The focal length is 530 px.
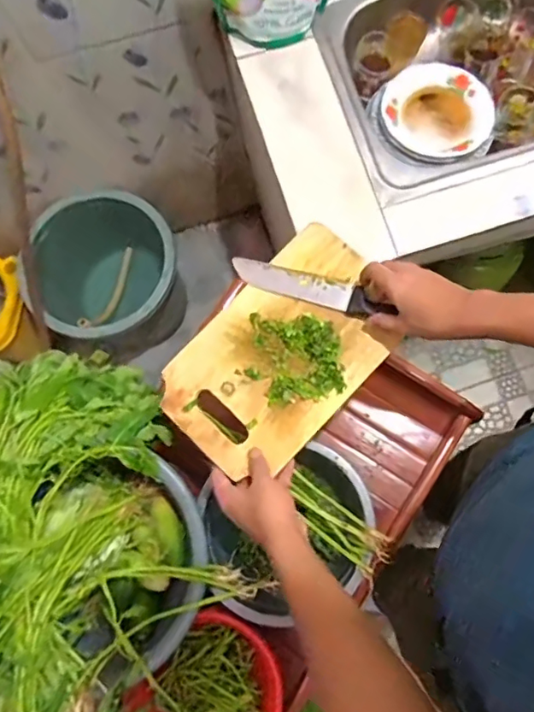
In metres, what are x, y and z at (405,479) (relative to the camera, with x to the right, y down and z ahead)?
(0.209, 0.185, 0.778)

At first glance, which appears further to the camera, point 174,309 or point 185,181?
point 174,309

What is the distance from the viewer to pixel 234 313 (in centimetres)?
64.9

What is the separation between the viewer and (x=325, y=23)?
0.855m

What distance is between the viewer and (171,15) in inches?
34.56

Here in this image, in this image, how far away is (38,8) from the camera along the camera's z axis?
820 mm

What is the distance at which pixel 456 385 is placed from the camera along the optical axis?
4.516 feet

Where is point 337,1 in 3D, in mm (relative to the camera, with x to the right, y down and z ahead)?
(115, -559, 850)

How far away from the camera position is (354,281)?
62.9 centimetres

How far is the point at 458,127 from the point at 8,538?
2.864 feet

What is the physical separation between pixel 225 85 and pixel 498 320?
2.649ft

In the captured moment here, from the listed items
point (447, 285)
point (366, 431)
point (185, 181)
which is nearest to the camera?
point (447, 285)

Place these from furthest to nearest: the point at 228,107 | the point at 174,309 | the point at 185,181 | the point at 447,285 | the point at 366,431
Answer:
the point at 174,309 → the point at 185,181 → the point at 228,107 → the point at 366,431 → the point at 447,285

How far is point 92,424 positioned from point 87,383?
0.198 ft

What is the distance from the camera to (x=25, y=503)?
640mm

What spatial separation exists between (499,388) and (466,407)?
0.658 metres

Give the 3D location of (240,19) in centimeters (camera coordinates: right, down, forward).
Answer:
(-3.7, -51.0, 82.9)

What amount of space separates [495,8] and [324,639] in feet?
3.254

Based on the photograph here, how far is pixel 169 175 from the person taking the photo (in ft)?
4.154

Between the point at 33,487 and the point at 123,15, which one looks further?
the point at 123,15

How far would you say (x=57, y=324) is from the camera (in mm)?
1208

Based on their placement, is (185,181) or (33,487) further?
(185,181)

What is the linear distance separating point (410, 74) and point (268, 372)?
0.596 meters
